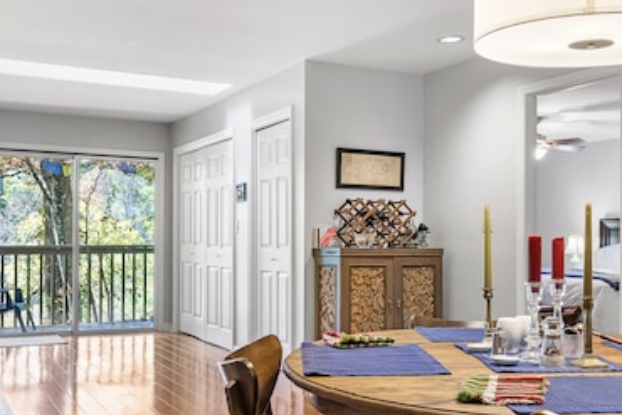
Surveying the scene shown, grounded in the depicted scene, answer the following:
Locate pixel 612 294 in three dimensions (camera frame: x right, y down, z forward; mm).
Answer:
(2217, 640, 5333)

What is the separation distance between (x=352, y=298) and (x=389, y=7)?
1973mm

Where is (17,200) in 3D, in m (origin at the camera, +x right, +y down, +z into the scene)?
(-3.08, -0.06, 8.12)

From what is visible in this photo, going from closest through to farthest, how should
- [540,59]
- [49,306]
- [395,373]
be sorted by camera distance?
[395,373], [540,59], [49,306]

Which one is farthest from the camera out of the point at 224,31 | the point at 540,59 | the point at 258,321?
the point at 258,321

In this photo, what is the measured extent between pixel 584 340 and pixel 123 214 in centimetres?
729

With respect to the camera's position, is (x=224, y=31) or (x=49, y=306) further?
(x=49, y=306)

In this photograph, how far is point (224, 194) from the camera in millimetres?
7169

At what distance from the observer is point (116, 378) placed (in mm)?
5478

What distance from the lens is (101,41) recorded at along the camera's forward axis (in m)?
5.29

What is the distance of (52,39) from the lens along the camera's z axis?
5276mm

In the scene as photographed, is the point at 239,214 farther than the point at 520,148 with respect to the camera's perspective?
Yes

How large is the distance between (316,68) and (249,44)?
24.2 inches

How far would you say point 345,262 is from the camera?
5.15 meters

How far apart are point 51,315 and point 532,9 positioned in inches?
289

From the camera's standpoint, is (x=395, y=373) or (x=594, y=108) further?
(x=594, y=108)

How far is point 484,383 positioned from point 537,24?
1005 mm

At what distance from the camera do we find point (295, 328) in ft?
18.4

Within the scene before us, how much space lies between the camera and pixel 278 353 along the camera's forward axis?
1986 mm

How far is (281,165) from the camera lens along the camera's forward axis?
5.95 m

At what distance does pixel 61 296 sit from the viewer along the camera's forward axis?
8.22m

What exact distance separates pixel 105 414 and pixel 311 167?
226cm

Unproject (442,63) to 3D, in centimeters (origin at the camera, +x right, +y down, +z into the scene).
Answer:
(98, -107, 556)
